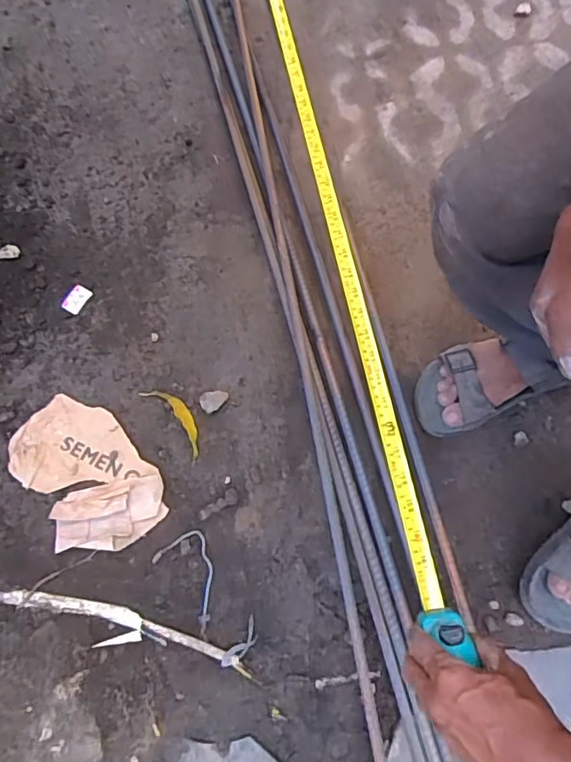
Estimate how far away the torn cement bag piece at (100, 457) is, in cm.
72.8
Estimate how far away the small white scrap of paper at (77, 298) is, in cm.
83.1
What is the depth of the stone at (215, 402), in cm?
76.9
